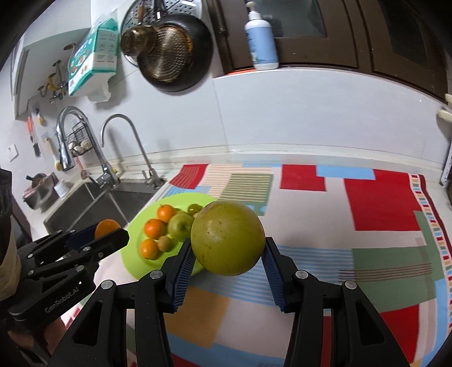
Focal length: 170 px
Q: I'd like to know the width of the yellow-green fruit seen at (228, 236). Answer in centimeters. Roughly is fine.
A: 4 centimeters
Q: Is the yellow-green fruit seen at (228, 236) nearer the camera than the green apple seen at (179, 226), or is it the reverse?
A: the yellow-green fruit
Q: what depth is the lime green plate at
Answer in centimeters. Roughly is fine.
A: 25 centimeters
